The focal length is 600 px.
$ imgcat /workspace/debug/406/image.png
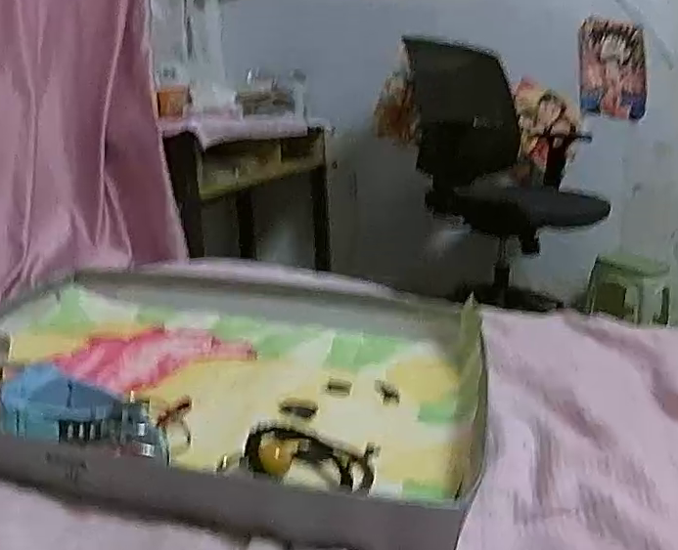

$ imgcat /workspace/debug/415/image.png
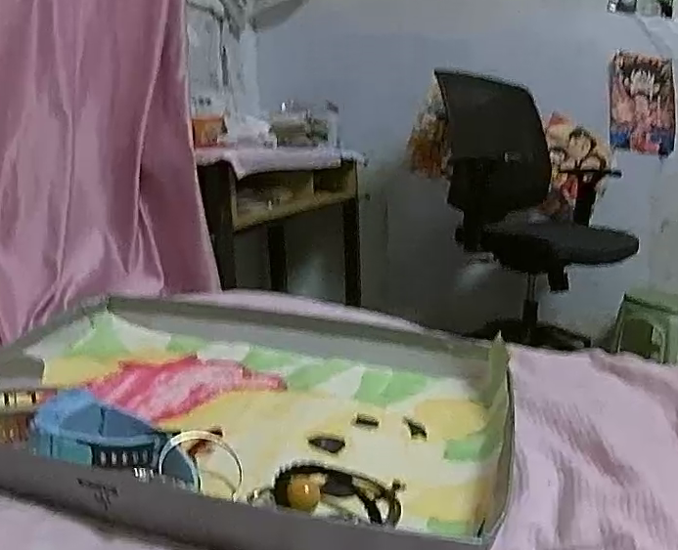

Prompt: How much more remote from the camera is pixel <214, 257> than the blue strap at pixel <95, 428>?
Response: How much farther pixel <214, 257> is than the blue strap at pixel <95, 428> from the camera: 802 mm.

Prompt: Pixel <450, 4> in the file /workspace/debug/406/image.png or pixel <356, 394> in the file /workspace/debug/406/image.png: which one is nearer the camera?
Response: In the depth comparison of pixel <450, 4> in the file /workspace/debug/406/image.png and pixel <356, 394> in the file /workspace/debug/406/image.png, the closer one is pixel <356, 394> in the file /workspace/debug/406/image.png.

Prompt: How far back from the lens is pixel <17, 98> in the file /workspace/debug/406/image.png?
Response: Relative to the camera, pixel <17, 98> in the file /workspace/debug/406/image.png sits at a depth of 960 mm.

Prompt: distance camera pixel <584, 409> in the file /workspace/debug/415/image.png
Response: Looking through the camera, pixel <584, 409> in the file /workspace/debug/415/image.png is about 404 mm away.

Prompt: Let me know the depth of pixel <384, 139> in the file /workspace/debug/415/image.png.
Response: Pixel <384, 139> in the file /workspace/debug/415/image.png has a depth from the camera of 2143 mm.

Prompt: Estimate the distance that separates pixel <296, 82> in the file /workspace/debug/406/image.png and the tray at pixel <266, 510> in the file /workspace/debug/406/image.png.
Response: The distance separating pixel <296, 82> in the file /workspace/debug/406/image.png and the tray at pixel <266, 510> in the file /workspace/debug/406/image.png is roughly 1914 mm.

